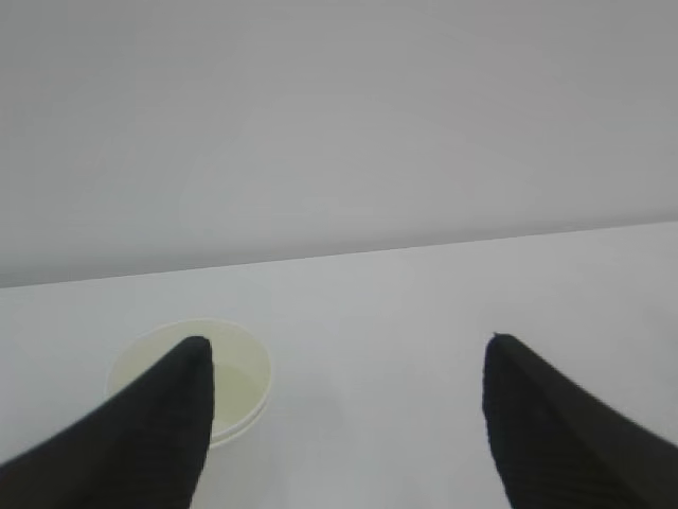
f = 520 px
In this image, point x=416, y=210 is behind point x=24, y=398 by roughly 8.0 in.
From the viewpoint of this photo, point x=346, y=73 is 16.4 in away.
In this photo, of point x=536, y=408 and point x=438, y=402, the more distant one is point x=438, y=402.
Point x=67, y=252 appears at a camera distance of 17.3 in.
